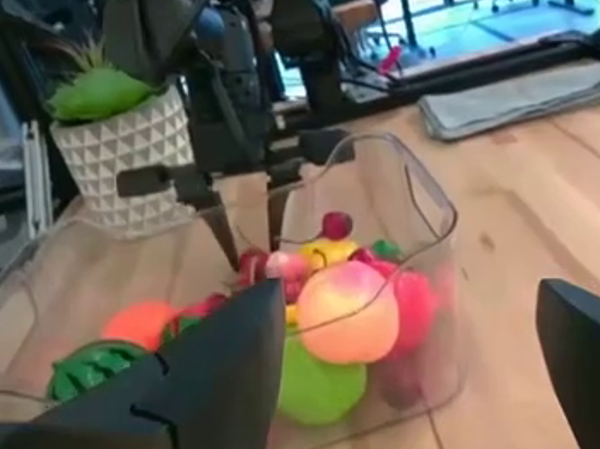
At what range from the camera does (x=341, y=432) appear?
0.980ft

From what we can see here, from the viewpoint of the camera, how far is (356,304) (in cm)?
27.0

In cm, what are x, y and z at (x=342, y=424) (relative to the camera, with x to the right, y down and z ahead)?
(2.3, 10.5, 29.5)

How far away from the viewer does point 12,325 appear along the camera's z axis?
51.7 cm

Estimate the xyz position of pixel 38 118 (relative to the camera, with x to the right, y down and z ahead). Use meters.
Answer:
(-0.322, -0.133, 0.738)

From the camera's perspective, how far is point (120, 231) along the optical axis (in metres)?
0.612

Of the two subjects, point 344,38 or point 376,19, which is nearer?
point 344,38

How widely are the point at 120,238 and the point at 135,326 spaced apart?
9.84 inches

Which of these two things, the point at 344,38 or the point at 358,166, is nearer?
the point at 358,166

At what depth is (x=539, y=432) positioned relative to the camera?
267 millimetres

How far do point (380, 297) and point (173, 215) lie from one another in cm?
38.9

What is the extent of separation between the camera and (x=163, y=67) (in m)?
0.365

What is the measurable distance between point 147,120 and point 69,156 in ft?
0.285

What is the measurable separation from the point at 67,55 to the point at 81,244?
0.819 feet

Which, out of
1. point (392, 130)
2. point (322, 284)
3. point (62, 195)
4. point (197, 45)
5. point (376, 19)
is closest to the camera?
point (322, 284)

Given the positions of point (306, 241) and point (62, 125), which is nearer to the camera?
point (306, 241)

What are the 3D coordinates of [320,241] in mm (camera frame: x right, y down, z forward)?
(15, 12, 393)

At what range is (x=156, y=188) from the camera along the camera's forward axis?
0.437 m

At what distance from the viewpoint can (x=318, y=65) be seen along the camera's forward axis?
0.715m

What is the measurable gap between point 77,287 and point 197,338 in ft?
1.659

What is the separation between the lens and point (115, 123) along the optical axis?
55.6 cm

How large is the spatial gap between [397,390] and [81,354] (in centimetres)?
17.7

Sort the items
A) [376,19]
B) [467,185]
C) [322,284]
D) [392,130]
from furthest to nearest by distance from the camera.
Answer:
[376,19] > [392,130] > [467,185] > [322,284]
